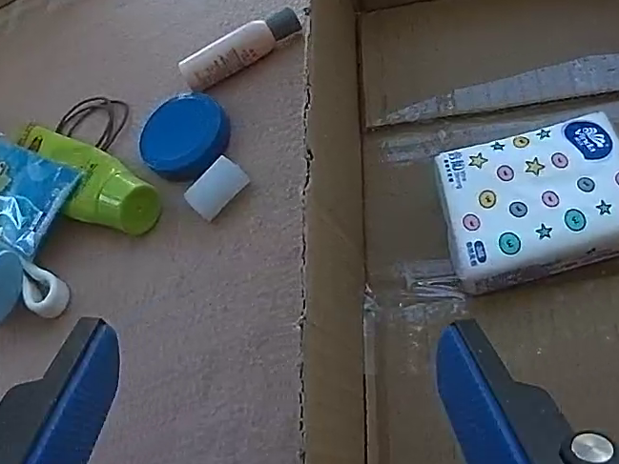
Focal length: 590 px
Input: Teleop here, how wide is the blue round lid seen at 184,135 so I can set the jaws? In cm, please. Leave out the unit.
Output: 4.8
